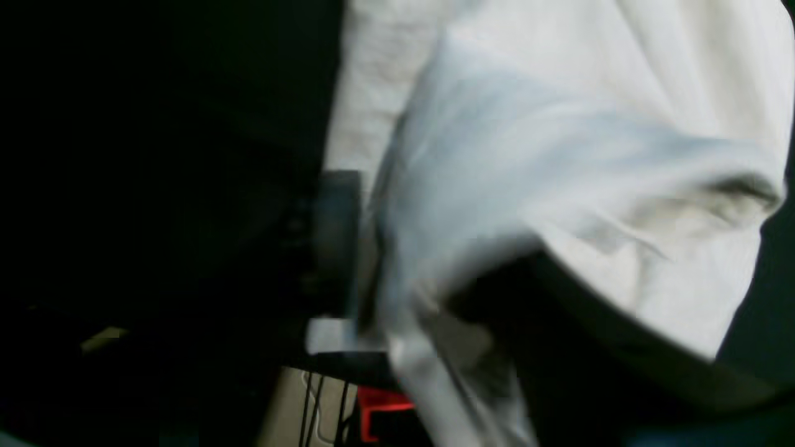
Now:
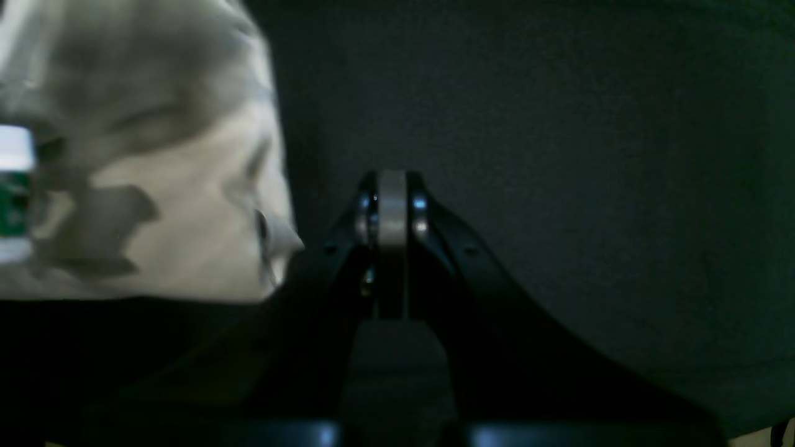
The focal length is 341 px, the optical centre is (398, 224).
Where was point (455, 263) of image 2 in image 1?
on the gripper
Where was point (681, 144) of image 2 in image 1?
out of view
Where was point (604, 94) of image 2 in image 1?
out of view
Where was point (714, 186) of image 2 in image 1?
out of view
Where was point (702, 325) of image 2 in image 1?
out of view
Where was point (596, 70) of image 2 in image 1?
out of view
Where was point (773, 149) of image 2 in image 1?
out of view
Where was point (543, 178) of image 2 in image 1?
out of view
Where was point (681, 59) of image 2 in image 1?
out of view
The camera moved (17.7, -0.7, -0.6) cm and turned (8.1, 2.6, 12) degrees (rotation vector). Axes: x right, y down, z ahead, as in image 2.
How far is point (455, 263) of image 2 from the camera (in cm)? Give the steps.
Match in image 1: it moves with the camera, so can't triangulate
Depth ≈ 7.7 cm
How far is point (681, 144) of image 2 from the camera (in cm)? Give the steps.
Match in image 1: out of view, so can't triangulate
Depth ≈ 20.6 cm
